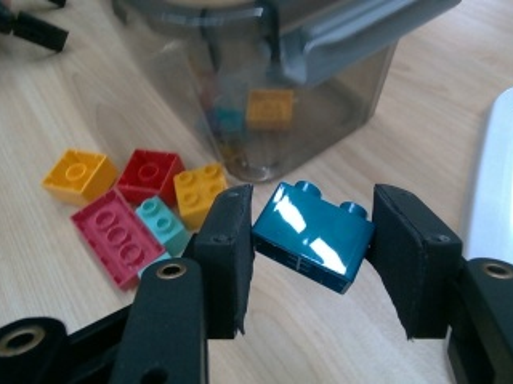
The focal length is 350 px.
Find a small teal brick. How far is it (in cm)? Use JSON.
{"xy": [161, 220], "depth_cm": 19.8}
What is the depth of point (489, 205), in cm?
20.5
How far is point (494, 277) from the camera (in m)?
0.07
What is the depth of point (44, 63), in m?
0.34
